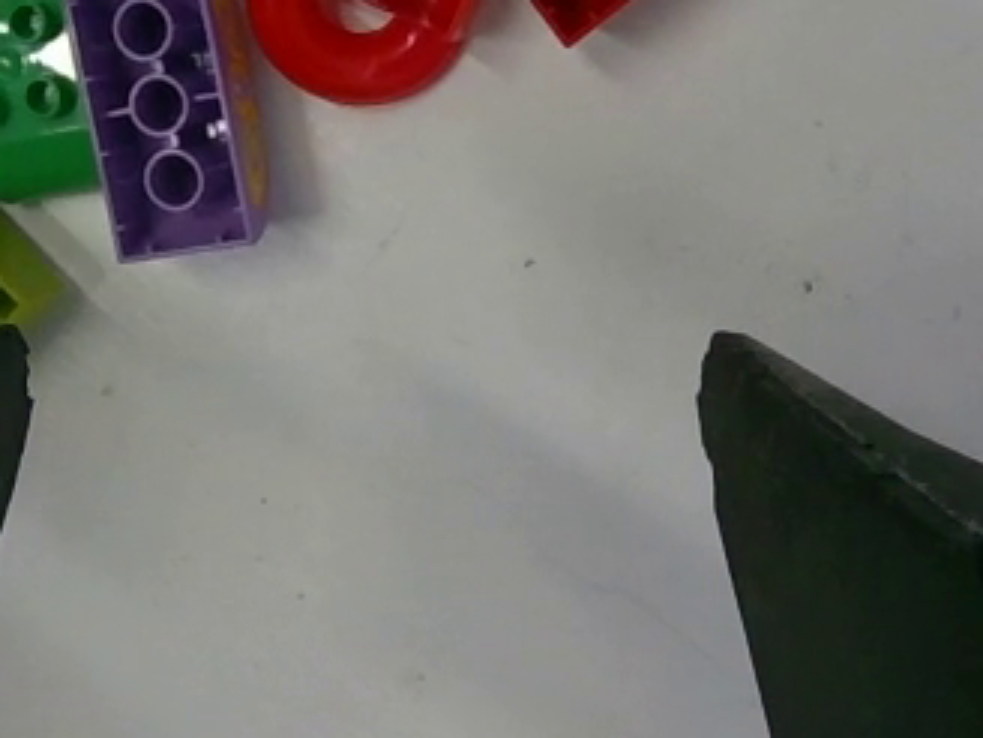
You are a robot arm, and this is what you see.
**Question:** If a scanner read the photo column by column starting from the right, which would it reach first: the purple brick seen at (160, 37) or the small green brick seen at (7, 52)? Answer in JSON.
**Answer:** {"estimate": "the purple brick"}

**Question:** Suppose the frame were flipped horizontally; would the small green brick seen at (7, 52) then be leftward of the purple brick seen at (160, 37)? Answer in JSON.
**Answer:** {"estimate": "no"}

